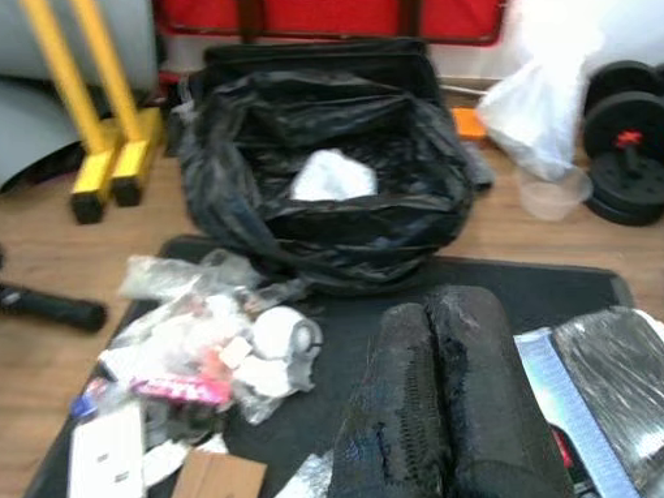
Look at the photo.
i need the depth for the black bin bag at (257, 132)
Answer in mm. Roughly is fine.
997 mm
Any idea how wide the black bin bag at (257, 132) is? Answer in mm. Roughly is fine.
469 mm
